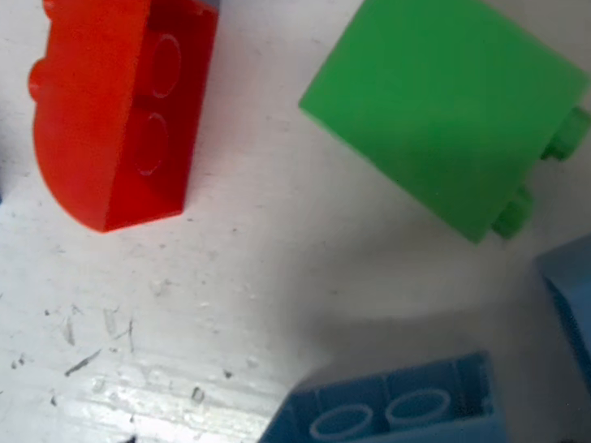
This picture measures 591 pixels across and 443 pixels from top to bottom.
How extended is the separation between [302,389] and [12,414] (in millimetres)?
79

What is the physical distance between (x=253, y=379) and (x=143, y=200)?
0.048 metres

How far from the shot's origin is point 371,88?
0.091 meters

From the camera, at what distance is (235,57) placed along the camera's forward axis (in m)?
0.130

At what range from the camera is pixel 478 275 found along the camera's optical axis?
120 mm

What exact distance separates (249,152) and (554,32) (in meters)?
0.073

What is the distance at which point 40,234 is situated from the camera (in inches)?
5.86

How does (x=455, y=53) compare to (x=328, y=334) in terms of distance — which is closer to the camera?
(x=455, y=53)

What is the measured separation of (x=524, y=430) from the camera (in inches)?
4.77

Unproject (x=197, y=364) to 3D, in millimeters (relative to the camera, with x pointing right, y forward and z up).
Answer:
(-23, 140, -32)

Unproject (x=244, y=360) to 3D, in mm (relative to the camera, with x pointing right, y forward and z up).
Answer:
(-11, 137, -30)

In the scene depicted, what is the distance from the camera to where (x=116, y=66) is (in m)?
0.104

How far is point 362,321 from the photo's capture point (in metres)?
0.128

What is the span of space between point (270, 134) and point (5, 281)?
0.080m

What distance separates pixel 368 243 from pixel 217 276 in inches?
1.49

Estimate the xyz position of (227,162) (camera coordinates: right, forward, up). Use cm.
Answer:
(-1.6, 13.3, 1.4)

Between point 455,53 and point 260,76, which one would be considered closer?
point 455,53

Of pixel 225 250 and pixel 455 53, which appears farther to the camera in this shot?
pixel 225 250

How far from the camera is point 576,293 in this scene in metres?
0.086

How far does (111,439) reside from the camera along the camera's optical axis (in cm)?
14.9

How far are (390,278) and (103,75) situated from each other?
0.072m
